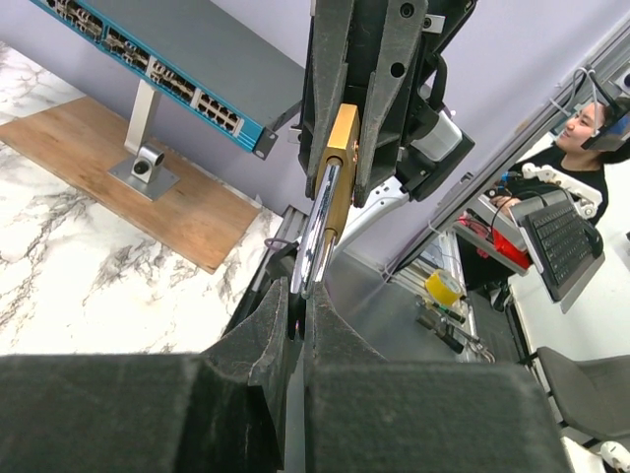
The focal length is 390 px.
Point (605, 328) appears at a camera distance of 2215 millimeters.
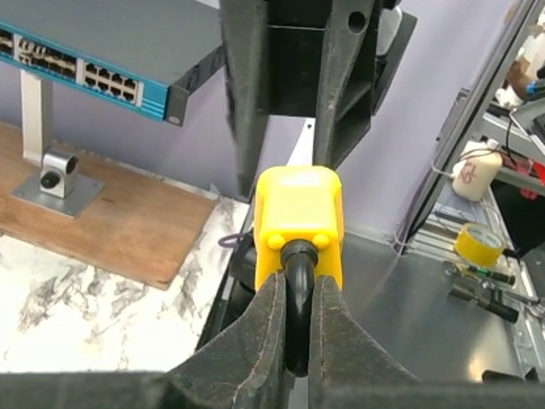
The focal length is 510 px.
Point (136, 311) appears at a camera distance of 702 millimeters.
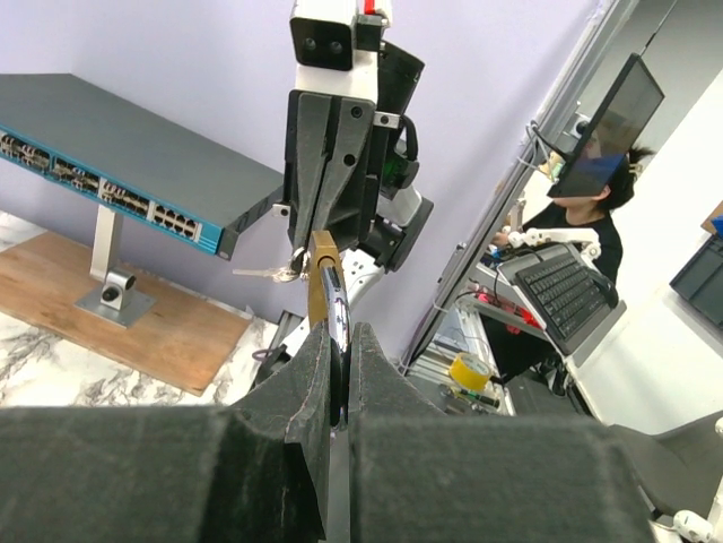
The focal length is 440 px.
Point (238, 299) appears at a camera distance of 982 millimeters.
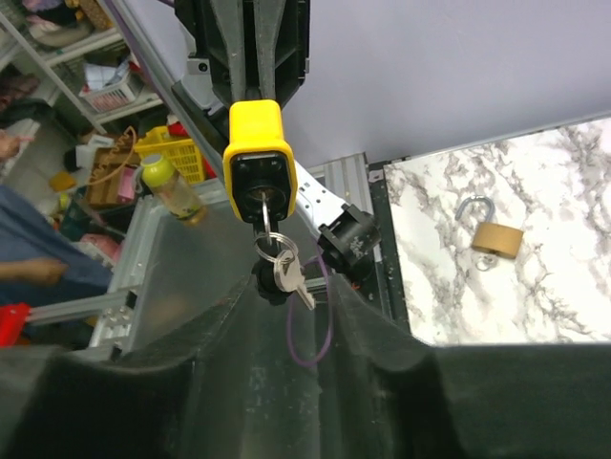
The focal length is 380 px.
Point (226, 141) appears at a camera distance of 567 millimeters.
